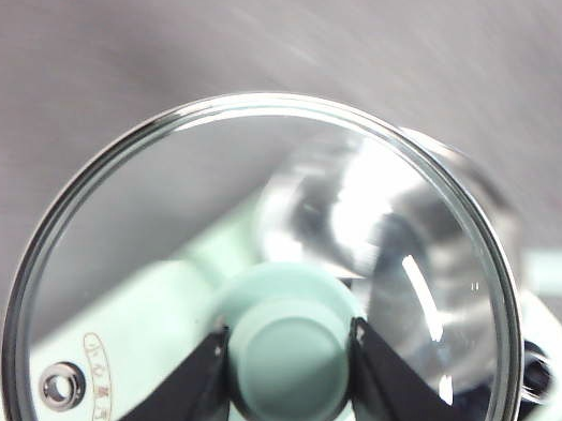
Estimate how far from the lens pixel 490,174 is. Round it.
45 cm
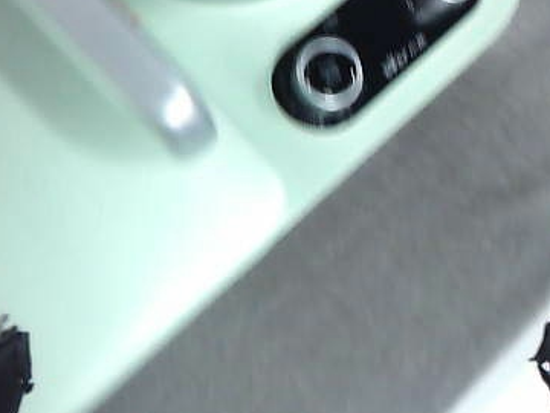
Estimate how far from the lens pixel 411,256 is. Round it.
41 cm
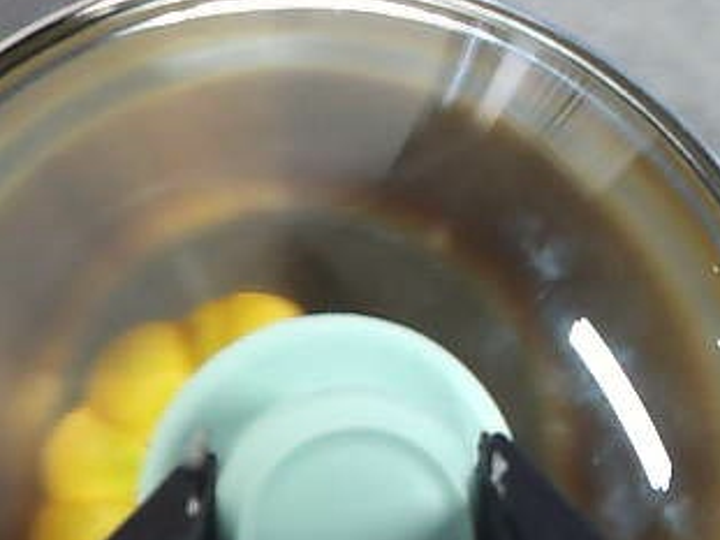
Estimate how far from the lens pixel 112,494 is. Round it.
17 cm
